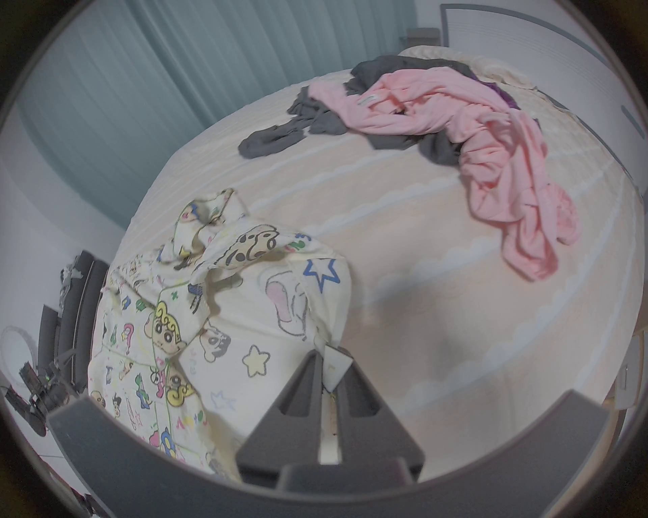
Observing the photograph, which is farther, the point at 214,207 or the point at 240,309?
the point at 214,207

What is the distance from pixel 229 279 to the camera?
133 millimetres

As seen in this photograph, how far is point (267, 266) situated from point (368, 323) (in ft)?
0.275

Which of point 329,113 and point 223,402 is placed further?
point 329,113

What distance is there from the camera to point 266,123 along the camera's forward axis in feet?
1.228

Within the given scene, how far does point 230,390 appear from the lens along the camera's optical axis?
9.8 centimetres

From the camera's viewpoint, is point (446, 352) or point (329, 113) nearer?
point (446, 352)

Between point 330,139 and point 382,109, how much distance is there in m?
0.093

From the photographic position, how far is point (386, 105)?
19.0 cm

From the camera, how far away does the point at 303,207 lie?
187 millimetres

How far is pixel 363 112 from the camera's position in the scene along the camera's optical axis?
201 millimetres

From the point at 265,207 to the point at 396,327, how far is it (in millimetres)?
190

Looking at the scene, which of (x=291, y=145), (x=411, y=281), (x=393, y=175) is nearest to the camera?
(x=411, y=281)

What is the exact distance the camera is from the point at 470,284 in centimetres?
10.4

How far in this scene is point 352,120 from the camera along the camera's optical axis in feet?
0.714

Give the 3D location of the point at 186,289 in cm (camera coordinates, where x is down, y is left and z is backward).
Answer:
(2.5, 11.2, -12.0)

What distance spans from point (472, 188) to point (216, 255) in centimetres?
23.0

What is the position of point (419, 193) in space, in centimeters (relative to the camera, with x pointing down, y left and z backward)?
(-6.5, -9.5, -15.2)

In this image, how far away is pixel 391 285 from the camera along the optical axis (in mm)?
122

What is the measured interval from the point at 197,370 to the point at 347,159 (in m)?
0.278

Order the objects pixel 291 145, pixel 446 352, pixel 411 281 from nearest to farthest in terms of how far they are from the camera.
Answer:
pixel 446 352, pixel 411 281, pixel 291 145

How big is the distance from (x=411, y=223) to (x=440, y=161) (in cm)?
10.0

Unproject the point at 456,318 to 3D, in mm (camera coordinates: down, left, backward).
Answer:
(40, -90, -97)
